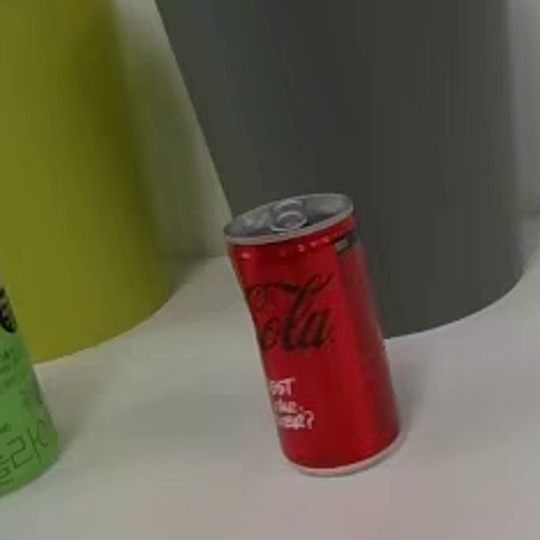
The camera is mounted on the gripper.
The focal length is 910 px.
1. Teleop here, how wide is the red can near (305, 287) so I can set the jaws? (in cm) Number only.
4.7
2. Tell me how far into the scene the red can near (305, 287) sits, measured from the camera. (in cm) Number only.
33.9
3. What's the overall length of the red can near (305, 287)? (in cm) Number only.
11.4
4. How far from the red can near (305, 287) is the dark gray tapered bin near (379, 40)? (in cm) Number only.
15.0
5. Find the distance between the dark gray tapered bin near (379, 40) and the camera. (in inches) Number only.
16.8
